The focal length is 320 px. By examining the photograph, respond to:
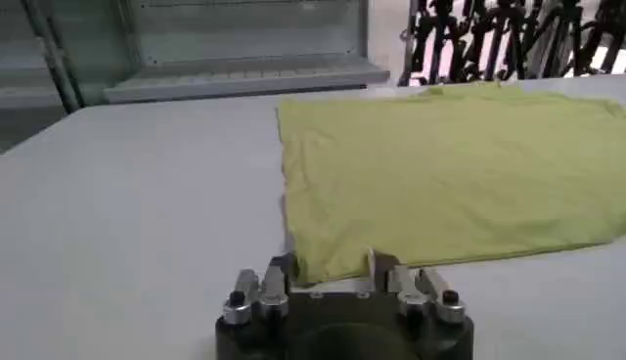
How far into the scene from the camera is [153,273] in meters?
0.224

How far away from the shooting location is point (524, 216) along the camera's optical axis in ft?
0.884

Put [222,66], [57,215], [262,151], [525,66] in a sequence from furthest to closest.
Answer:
[525,66], [222,66], [262,151], [57,215]

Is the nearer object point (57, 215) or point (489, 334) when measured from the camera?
point (489, 334)

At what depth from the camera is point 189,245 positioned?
249mm

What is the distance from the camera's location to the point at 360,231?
258 millimetres

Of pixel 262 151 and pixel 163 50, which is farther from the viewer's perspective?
pixel 163 50

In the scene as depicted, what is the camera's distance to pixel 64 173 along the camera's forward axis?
361 millimetres

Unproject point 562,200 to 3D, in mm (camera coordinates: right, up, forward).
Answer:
(226, -14, 290)

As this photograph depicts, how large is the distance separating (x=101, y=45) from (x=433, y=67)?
3.773 feet

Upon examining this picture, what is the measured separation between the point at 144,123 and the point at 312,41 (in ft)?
3.308

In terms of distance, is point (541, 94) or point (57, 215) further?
point (541, 94)

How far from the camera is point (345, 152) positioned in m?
0.390

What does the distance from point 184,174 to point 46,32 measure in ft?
2.555

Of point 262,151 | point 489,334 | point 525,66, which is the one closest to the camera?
point 489,334

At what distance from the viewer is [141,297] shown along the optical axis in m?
0.206

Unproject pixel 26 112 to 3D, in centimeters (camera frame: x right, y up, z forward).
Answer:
(-114.2, 28.7, 127.5)

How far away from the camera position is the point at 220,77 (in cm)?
107.3

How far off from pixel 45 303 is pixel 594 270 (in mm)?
361

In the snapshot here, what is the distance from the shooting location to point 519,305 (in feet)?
0.634

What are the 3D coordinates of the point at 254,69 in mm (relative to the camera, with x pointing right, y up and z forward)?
(-211, 408, 1152)

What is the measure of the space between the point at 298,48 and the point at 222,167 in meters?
1.126

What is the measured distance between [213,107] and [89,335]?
451 mm
